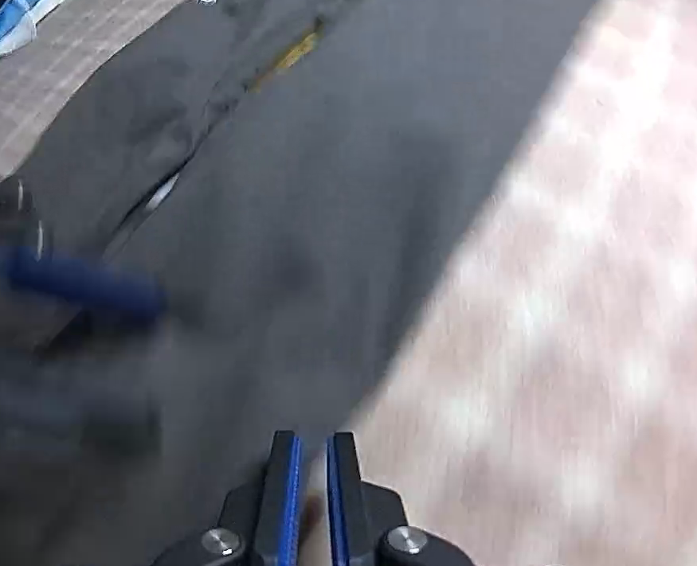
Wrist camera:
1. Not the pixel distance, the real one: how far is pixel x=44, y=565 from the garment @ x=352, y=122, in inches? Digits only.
7.5
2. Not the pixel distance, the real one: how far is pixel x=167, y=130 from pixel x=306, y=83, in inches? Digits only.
2.5
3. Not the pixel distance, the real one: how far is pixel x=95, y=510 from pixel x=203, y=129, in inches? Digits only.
5.9
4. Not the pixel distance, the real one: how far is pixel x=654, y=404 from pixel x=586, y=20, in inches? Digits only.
7.1
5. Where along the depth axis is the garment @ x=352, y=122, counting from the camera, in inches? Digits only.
6.8
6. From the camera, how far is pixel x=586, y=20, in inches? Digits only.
7.7
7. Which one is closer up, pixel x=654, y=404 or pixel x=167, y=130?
pixel x=654, y=404
